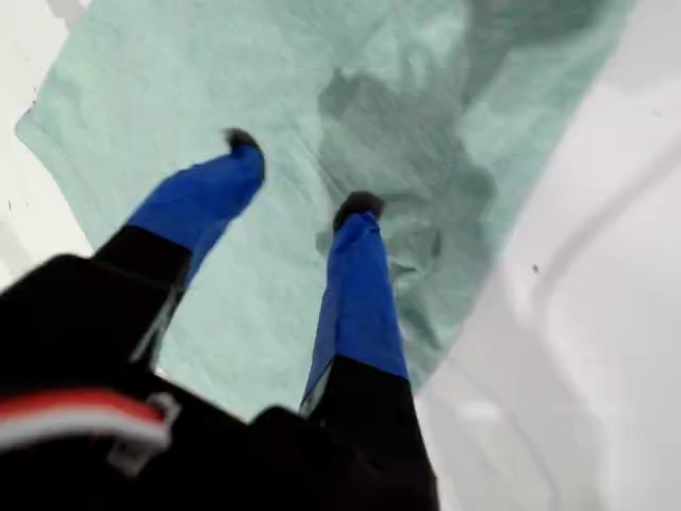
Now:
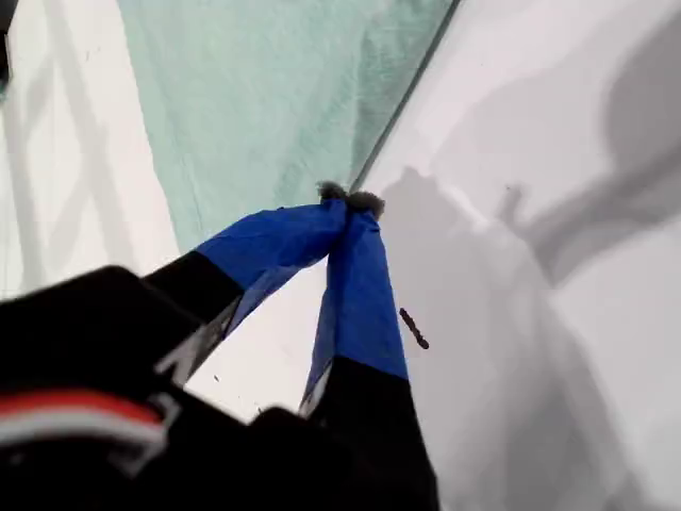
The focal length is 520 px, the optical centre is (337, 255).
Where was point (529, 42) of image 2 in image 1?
[519, 339]
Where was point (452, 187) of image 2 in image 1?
[475, 407]
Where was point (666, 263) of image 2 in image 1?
[613, 467]
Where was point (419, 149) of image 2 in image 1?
[447, 381]
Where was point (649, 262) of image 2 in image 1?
[604, 465]
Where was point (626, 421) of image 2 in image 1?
out of view
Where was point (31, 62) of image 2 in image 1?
out of view
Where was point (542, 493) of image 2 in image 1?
out of view
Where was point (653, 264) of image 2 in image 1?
[606, 466]
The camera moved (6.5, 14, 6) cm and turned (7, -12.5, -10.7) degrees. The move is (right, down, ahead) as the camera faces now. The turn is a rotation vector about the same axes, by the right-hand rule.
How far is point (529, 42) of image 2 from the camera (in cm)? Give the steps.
Match in image 1: (519, 339)
Lens distortion: small
With the camera's turn undone = (519, 339) rotated by (-7, 12.5, 10.7) degrees = (639, 468)
Disparity in y = 468 - 42 = 426 px
Pixels from centre = 468 - 255 = 213 px
Depth = (focal length · move down - pixels from centre · move ahead) / disparity = (520 · 14 - 213 · 6) / 426 = (7280 - 1278) / 426 = 6002 / 426 = 14.1 cm
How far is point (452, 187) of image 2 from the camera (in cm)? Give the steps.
Match in image 1: (475, 407)
Lens distortion: small
With the camera's turn undone = (475, 407) rotated by (-7, 12.5, 10.7) degrees = (574, 533)
Disparity in y = 533 - 187 = 346 px
Pixels from centre = 533 - 255 = 278 px
Depth = (focal length · move down - pixels from centre · move ahead) / disparity = (520 · 14 - 278 · 6) / 346 = (7280 - 1668) / 346 = 5612 / 346 = 16.2 cm
